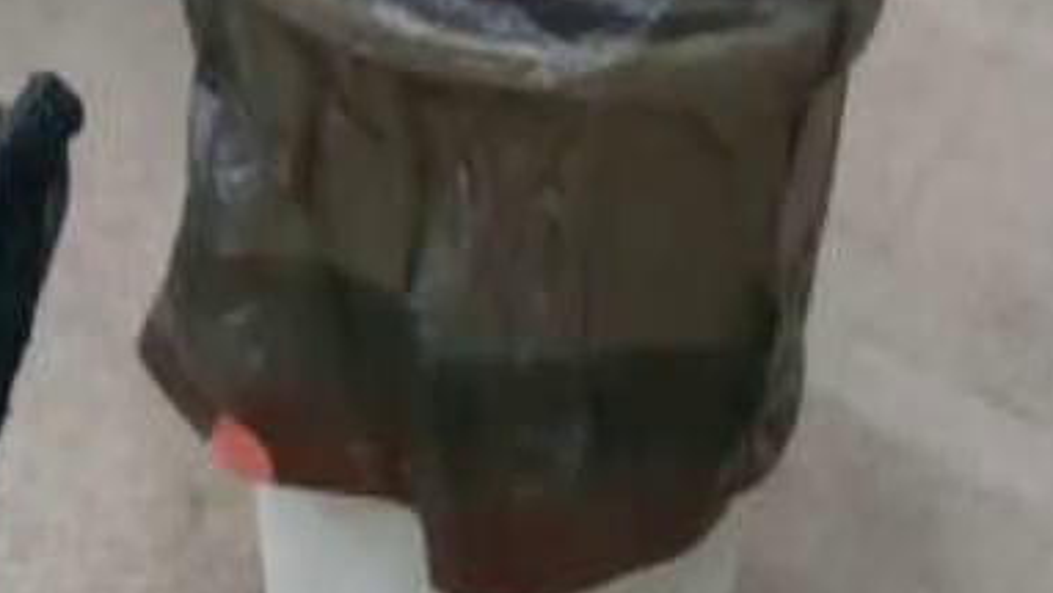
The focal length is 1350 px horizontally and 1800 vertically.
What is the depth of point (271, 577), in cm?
51.4
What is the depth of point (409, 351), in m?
0.389
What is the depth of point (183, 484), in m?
0.600
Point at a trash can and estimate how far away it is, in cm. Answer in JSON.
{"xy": [511, 235], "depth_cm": 36.9}
